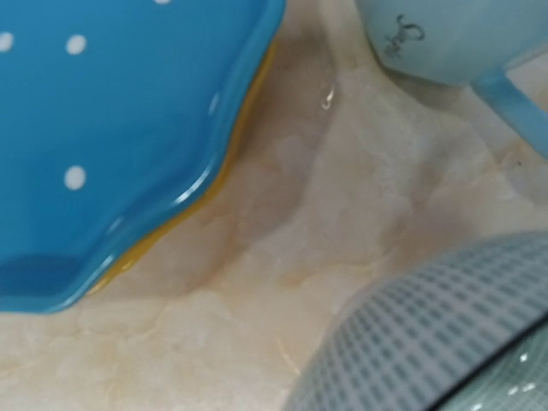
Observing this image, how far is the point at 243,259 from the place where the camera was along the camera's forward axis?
17.9cm

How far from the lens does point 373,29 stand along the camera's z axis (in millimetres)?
149

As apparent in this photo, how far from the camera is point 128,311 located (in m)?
0.18

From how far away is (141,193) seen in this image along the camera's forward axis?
0.395 feet

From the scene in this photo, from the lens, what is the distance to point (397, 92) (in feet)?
0.60

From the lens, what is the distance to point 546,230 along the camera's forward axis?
18.0 cm

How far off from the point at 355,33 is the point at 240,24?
8.0 centimetres

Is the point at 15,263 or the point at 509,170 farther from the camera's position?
the point at 509,170

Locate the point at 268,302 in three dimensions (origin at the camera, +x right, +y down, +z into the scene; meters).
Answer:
(-0.001, 0.040, 0.178)

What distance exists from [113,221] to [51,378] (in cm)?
10.6

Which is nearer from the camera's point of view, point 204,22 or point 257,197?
point 204,22

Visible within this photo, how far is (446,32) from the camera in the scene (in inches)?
4.48

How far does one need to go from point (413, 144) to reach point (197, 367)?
132 mm

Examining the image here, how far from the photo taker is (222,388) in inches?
6.96

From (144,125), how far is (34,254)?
54 millimetres

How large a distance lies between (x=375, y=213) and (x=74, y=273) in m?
0.12

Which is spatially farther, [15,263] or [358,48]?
[358,48]

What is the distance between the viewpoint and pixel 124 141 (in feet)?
0.41

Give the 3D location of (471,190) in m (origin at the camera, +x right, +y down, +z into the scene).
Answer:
(0.088, -0.007, 0.180)

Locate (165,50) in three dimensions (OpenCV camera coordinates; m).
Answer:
(-0.032, -0.047, 0.126)
